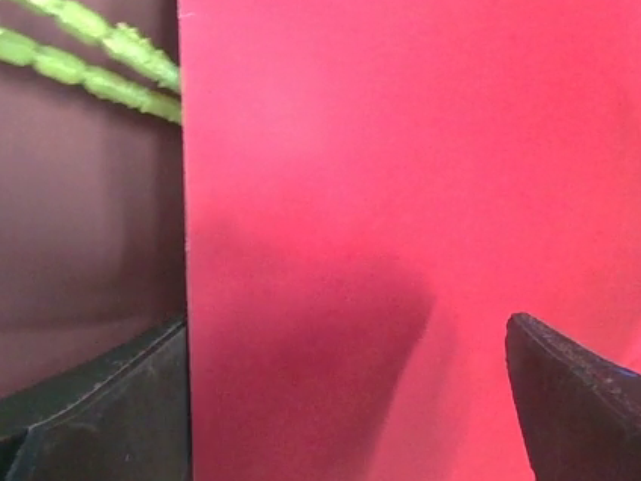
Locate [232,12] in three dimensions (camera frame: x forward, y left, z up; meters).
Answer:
(0.127, 0.018, 0.048)

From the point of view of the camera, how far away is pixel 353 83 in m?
0.145

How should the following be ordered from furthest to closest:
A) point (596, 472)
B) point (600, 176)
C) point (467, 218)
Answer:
1. point (600, 176)
2. point (467, 218)
3. point (596, 472)

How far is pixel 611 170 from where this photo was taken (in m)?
0.203

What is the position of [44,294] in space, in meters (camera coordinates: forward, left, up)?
(0.155, 0.070, -0.014)

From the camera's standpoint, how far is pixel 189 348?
13.6 cm

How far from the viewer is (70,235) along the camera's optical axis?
15.3 cm

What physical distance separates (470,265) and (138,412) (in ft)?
0.369

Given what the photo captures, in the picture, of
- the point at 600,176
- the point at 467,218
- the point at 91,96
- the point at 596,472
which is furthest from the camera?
the point at 600,176

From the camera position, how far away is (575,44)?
177mm

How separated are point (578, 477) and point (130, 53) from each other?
115 millimetres

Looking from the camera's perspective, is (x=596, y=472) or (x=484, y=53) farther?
(x=484, y=53)

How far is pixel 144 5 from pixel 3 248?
68 millimetres

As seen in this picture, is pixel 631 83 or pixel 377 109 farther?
pixel 631 83

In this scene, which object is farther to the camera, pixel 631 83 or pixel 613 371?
pixel 631 83

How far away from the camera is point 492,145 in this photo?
0.174 meters

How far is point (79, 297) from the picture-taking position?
0.159 metres

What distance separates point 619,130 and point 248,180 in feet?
0.451

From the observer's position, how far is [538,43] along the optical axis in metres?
0.170

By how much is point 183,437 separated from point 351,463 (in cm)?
6.9

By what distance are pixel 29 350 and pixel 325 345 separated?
0.253ft

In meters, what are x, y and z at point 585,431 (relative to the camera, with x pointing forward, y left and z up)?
(0.095, -0.044, -0.032)

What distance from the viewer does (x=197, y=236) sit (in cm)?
13.2
